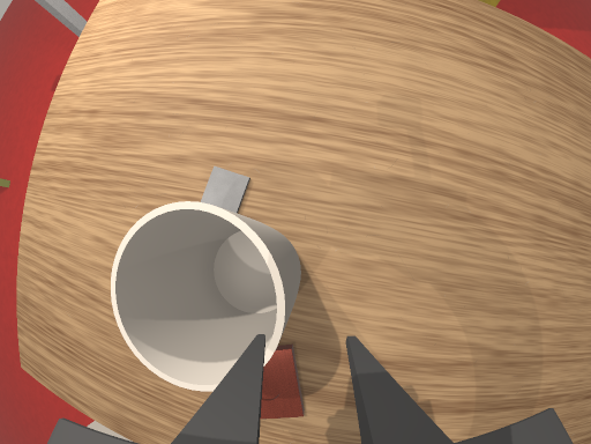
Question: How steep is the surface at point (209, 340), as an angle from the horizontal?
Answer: 89°

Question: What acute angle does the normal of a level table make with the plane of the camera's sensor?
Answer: 84°

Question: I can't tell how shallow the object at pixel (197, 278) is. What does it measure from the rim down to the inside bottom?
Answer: 0.18 metres

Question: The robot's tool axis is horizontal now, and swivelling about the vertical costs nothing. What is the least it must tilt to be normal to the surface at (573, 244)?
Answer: 90°

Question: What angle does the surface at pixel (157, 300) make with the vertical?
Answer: 0°

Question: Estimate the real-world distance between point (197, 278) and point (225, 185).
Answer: 0.11 metres

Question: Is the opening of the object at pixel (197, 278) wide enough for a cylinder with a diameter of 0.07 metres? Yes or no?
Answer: yes

